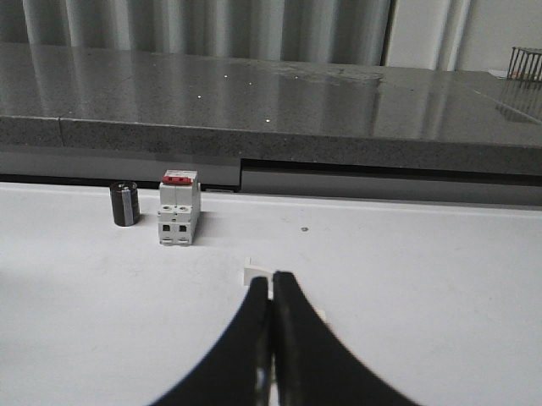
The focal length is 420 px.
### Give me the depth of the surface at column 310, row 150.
55.8 cm

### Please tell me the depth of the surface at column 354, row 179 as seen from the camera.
58.5 cm

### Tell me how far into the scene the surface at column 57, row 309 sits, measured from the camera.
36.5 cm

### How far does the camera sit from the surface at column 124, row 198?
47.1 cm

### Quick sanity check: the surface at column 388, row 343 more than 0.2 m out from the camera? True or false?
true

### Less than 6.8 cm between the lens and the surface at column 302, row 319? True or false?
false

